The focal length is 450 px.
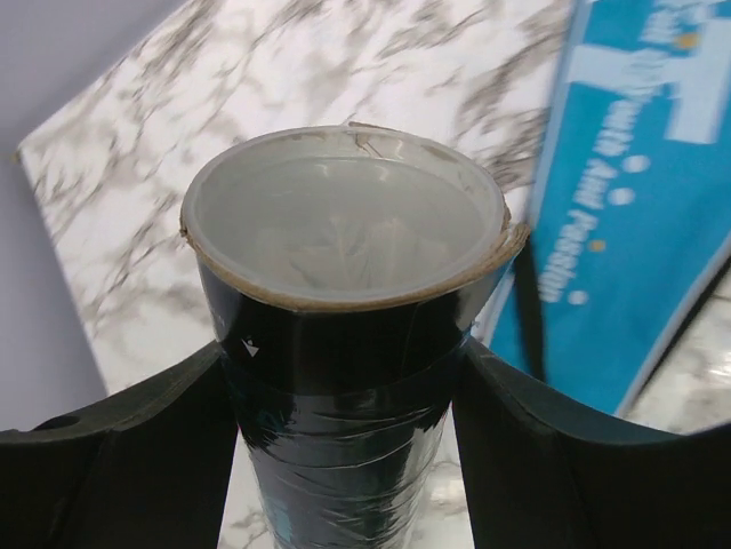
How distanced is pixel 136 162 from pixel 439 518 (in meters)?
0.444

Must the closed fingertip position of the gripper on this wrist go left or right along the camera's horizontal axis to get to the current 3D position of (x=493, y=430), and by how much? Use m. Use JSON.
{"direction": "right", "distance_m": 0.032}

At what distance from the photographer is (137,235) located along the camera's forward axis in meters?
0.457

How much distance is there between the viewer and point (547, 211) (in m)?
0.324

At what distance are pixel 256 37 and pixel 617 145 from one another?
33.2 cm

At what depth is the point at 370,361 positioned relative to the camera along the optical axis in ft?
0.329

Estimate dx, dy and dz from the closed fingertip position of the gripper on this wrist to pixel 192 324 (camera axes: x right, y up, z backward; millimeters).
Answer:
(-165, -24, -285)

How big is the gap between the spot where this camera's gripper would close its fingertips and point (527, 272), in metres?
0.216

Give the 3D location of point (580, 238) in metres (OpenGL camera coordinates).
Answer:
(0.151, 0.029, -0.318)

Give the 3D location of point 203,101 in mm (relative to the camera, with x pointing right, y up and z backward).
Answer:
(-162, 175, -437)

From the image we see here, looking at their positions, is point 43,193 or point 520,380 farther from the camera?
point 43,193

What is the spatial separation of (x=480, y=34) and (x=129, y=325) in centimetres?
42.7

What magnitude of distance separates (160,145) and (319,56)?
186 mm

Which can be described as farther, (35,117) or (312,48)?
(35,117)

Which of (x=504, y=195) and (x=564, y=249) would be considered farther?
(x=504, y=195)

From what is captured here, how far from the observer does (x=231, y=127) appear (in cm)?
42.7

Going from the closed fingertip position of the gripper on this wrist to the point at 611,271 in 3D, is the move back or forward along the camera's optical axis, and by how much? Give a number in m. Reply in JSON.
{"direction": "forward", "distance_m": 0.163}

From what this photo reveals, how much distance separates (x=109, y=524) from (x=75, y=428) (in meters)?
0.016

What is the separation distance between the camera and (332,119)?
39.5 centimetres

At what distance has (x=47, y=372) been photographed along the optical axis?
44.7 centimetres

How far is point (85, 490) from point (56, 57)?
21.48 inches

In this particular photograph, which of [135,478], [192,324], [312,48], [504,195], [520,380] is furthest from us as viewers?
[192,324]

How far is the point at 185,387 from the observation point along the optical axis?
9.4cm

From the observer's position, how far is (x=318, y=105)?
40.1cm

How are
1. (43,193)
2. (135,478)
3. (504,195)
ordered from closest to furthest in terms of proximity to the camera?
(135,478) < (504,195) < (43,193)

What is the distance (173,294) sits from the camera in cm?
44.2

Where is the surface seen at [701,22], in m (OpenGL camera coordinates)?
(0.224, 0.173, -0.299)
